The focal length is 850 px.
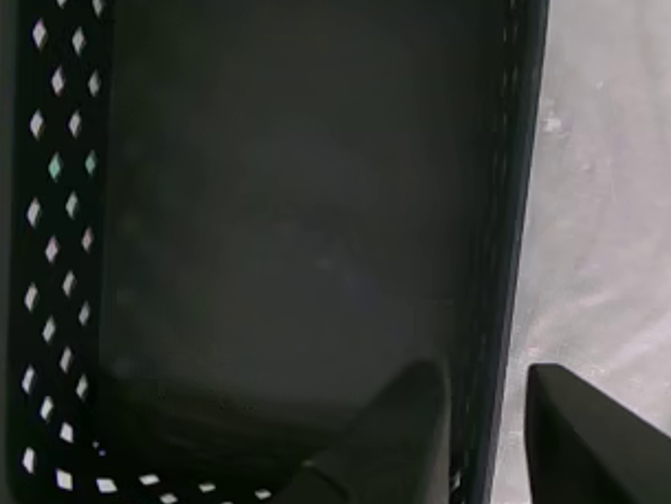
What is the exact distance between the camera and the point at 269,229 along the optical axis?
10.88 inches

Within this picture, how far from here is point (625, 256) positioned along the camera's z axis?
0.859 ft

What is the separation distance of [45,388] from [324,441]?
8.8cm

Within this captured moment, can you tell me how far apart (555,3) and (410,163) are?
6.6cm

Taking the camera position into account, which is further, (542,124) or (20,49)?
(542,124)

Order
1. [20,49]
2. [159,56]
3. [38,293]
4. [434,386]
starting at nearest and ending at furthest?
[434,386] < [20,49] < [38,293] < [159,56]

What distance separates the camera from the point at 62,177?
10.04 inches

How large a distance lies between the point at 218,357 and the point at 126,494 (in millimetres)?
51

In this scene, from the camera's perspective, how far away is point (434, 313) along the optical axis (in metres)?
0.272

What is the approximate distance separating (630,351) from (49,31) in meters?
0.196

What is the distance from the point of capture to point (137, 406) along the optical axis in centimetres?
29.2

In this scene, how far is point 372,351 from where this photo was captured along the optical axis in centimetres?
27.7

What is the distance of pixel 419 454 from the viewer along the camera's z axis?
7.7 cm

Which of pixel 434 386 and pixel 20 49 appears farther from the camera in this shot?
pixel 20 49

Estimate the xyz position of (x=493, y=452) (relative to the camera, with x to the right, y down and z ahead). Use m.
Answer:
(0.042, 0.053, 0.224)

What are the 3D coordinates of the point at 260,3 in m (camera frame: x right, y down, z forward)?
(-0.023, -0.077, 0.265)

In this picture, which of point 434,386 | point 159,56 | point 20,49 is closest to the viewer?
point 434,386

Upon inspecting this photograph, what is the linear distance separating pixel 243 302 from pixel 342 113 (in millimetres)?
69

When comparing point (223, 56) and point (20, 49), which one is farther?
point (223, 56)

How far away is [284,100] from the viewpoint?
0.269m

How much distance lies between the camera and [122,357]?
0.290 metres

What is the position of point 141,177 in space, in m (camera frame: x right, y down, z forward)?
(-0.061, -0.024, 0.279)

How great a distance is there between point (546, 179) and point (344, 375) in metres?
0.091
